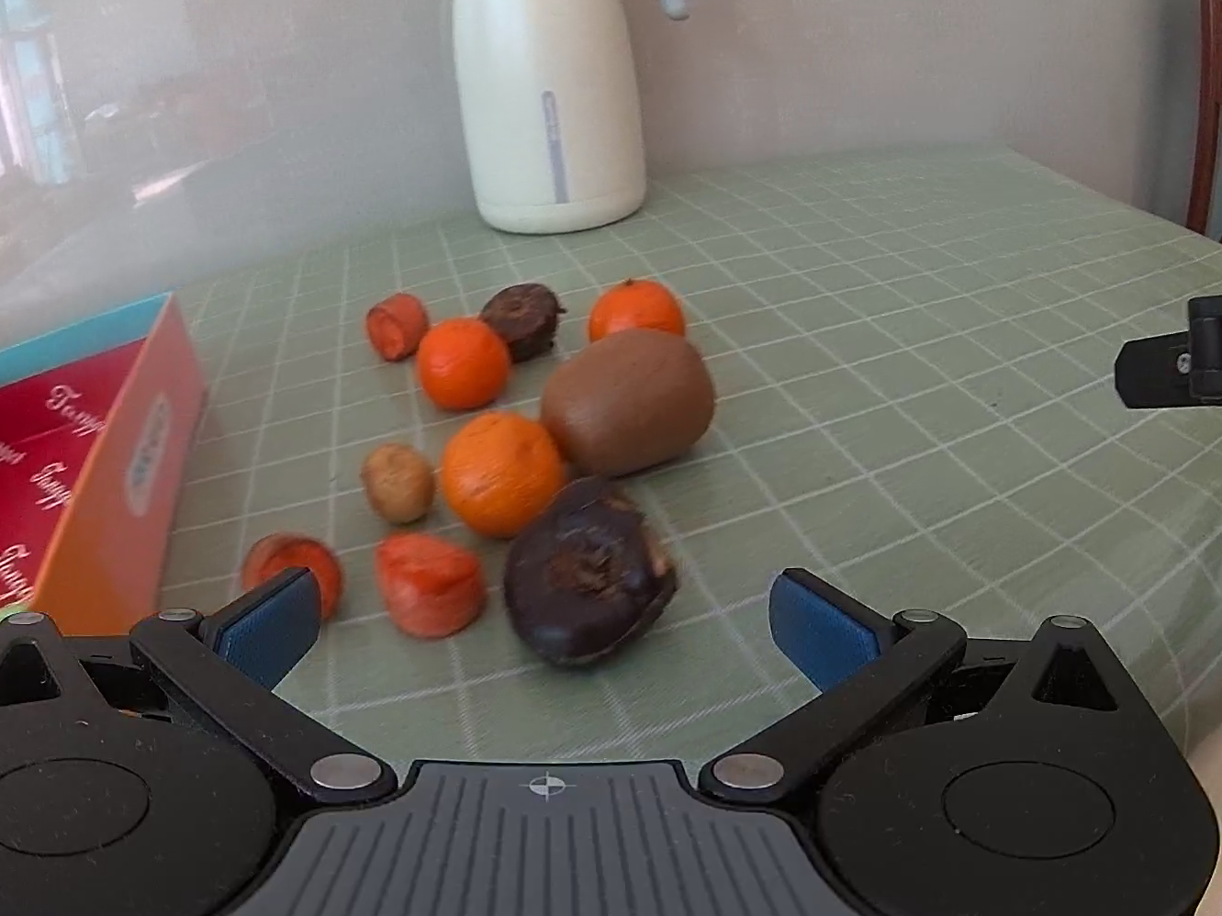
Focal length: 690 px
If the camera were focused on the jug, would switching to the orange at 499,472 mean focusing nearer? yes
Which is nearer to bumping into the bottom border of the picture: the jug or the orange at 499,472? the orange
